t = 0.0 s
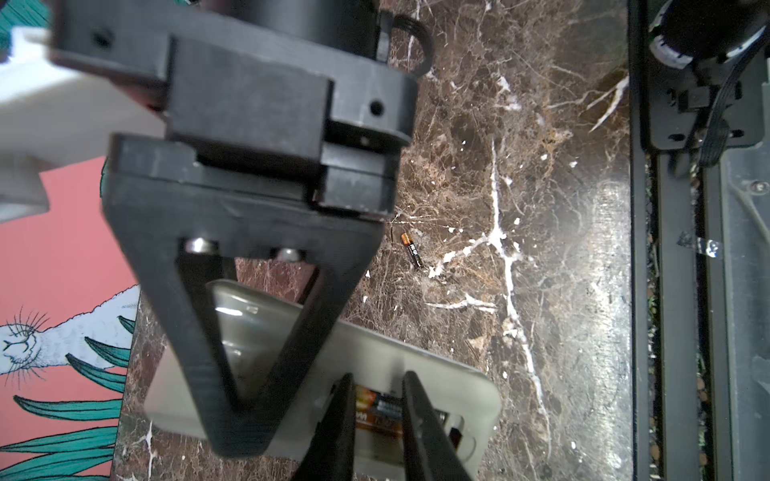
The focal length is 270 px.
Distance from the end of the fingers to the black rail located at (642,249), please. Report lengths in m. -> 0.282
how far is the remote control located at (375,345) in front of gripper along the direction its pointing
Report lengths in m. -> 0.012
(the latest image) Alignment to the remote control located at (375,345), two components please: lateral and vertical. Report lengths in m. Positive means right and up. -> 0.000, 0.006
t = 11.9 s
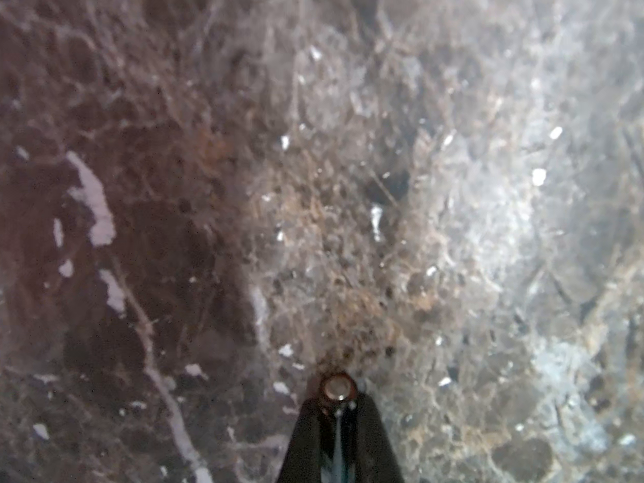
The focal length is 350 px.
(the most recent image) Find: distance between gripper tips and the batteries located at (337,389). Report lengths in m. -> 0.011
